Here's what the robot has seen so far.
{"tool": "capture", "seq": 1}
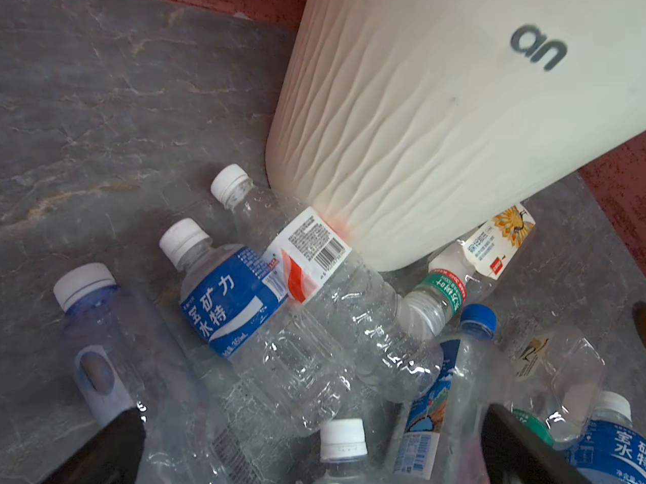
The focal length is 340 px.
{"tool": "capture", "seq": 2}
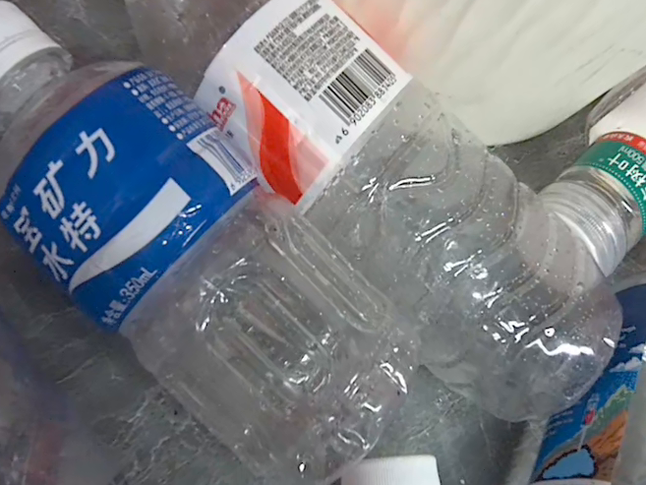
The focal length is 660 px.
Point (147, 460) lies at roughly 21.6 centimetres from the camera.
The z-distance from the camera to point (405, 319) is 21.3 centimetres.
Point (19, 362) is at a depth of 17.2 centimetres.
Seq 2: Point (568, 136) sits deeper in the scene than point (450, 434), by 7.1 centimetres.
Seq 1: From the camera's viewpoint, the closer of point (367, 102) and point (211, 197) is point (367, 102).
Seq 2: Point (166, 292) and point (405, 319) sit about 7.7 centimetres from each other.
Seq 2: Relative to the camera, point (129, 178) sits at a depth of 17.7 centimetres.
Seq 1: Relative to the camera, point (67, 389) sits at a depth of 21.6 centimetres.
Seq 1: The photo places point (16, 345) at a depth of 21.4 centimetres.
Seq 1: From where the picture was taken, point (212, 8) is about 43.2 centimetres away.
